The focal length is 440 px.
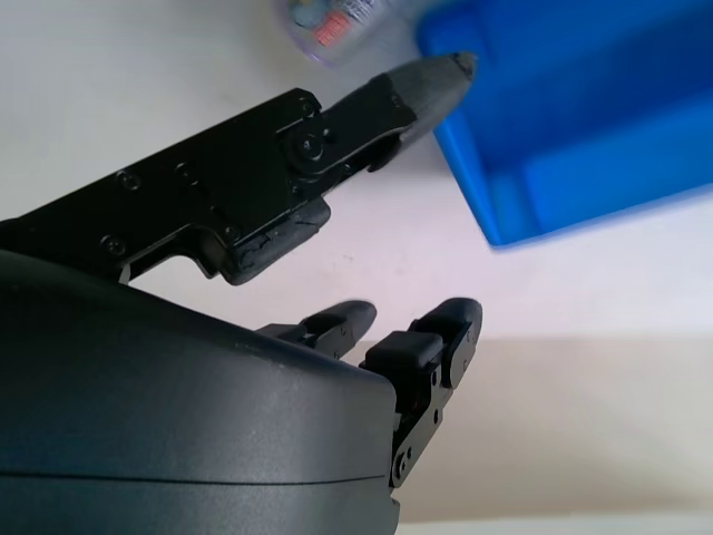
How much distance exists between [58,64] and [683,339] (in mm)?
717

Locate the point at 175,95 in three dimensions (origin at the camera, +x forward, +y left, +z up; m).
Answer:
(0.296, 0.130, 0.118)

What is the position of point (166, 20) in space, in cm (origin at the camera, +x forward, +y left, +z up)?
(25.6, 11.8, 14.7)

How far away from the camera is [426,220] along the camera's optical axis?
0.39m

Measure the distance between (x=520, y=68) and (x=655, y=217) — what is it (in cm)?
23.5

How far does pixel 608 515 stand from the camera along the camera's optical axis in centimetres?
57.4

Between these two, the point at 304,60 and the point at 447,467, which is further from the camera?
the point at 447,467

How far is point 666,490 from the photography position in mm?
652

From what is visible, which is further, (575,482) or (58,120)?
(575,482)

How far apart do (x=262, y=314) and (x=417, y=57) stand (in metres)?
0.36

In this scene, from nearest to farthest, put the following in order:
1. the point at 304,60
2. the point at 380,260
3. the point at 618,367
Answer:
the point at 304,60 < the point at 380,260 < the point at 618,367

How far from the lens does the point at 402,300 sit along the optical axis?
0.51m

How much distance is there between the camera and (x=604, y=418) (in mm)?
720

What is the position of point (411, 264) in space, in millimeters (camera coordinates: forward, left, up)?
(451, -47, 4)

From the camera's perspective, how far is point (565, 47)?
225 millimetres

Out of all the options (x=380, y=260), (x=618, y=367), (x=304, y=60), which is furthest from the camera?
(x=618, y=367)

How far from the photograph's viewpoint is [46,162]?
0.35 meters

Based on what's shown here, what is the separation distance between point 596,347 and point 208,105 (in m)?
0.55

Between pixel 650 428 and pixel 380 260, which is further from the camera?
pixel 650 428

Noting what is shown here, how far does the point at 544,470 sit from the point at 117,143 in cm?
69.8

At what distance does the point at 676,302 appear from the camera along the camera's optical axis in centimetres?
49.9

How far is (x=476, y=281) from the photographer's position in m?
0.47

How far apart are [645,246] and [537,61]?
0.27 metres
